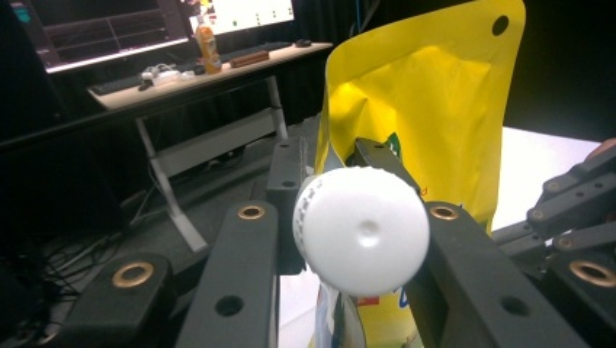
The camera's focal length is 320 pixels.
pixel (x=260, y=132) distance from lens (mm)	1960
pixel (x=111, y=35) vs pixel (x=286, y=145) nearer	pixel (x=286, y=145)
pixel (x=535, y=241) distance from viewpoint (mm)	168
depth of pixel (x=28, y=208) (mm)	1382
farther from viewpoint pixel (x=423, y=154) vs pixel (x=427, y=19)	pixel (x=423, y=154)
d(pixel (x=111, y=35), pixel (x=28, y=208)) (mm)	843
